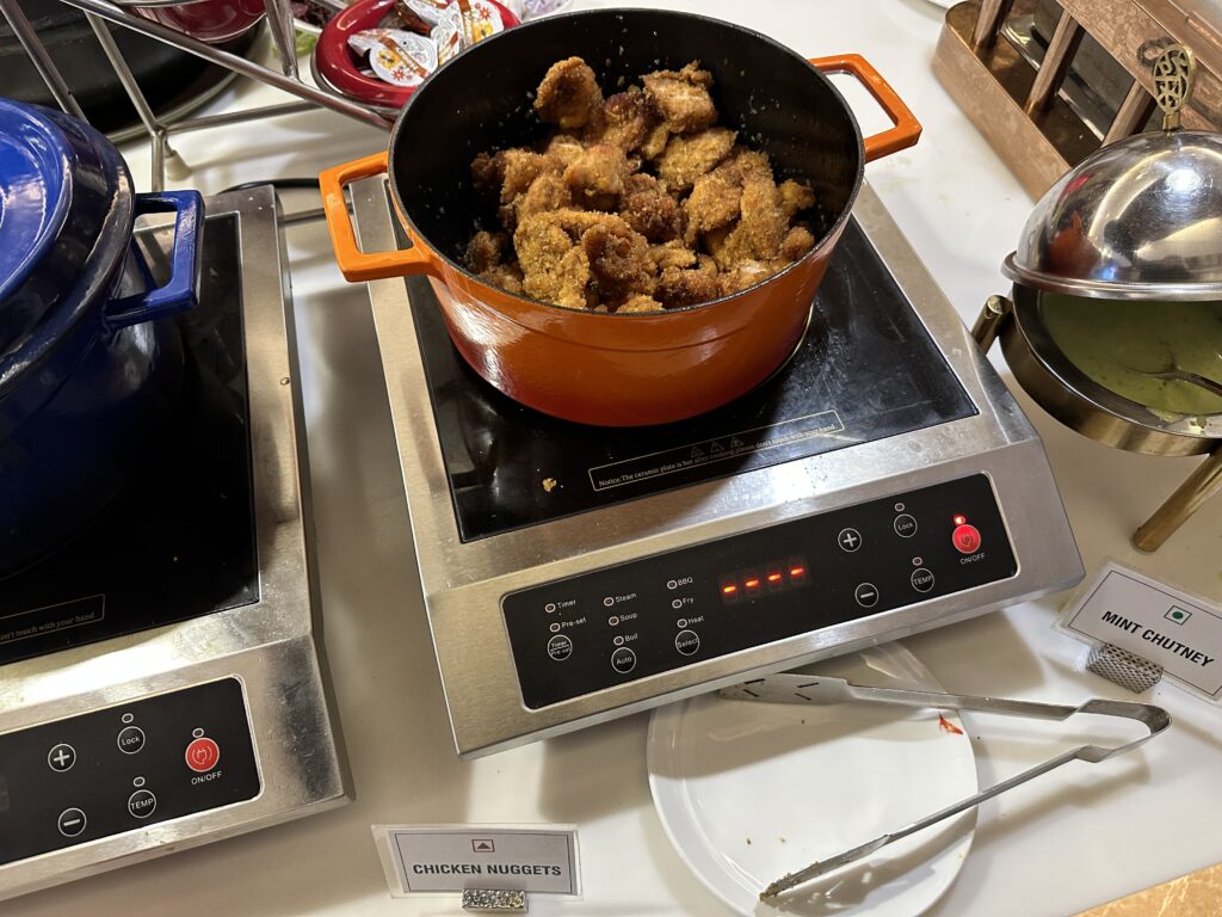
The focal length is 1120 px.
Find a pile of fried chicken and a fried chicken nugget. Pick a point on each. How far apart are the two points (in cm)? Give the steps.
Pile of fried chicken: at (635, 199), depth ≈ 61.5 cm
Fried chicken nugget: at (752, 226), depth ≈ 59.9 cm
Difference across the image ≈ 6.5 cm
Depth difference = 61.5 − 59.9 = 1.6 cm
Straight-line distance = √(difference across the image² + depth difference²) = √(6.5² + 1.6²) = 6.7 cm
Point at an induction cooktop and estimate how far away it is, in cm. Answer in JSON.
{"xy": [710, 503], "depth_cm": 56.5}
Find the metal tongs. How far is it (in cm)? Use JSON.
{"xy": [945, 702], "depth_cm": 56.6}
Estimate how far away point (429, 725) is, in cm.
58.8
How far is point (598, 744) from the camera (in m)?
0.580
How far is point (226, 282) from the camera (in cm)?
67.7
